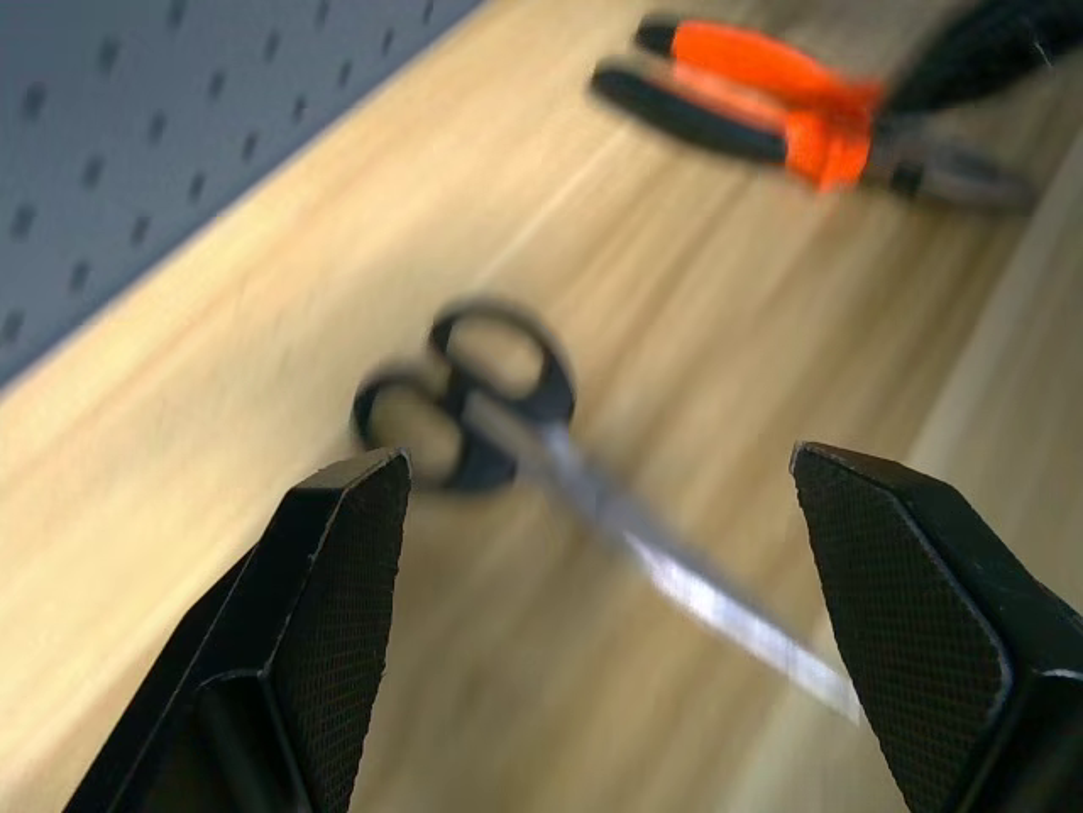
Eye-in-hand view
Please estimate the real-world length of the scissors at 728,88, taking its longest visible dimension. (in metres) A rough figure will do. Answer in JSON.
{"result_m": 0.15}
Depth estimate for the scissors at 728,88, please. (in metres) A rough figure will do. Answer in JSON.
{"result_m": 0.26}
